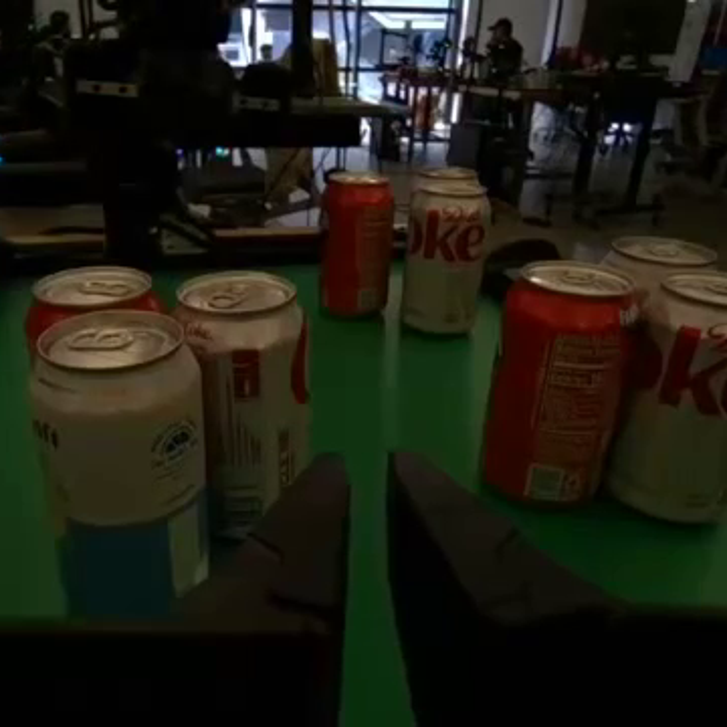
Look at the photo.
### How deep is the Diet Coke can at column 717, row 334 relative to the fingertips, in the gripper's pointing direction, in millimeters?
Measured along the approach axis, the fingertips are short of the Diet Coke can at column 717, row 334 by 194 mm.

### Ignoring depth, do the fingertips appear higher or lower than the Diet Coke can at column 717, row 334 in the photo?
The fingertips are lower in the photo.

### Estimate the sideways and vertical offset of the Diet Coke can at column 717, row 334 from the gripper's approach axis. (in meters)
Aligning the claw with the Diet Coke can at column 717, row 334 in the tool frame takes 0.193 m right and 0.036 m down.

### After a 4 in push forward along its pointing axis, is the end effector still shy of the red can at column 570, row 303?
Yes

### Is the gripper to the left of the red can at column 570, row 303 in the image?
Yes

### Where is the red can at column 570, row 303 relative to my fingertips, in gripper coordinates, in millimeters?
In the end effector's frame, the offset from the fingertips to the red can at column 570, row 303 is 128 mm right, 26 mm down and 208 mm forward.

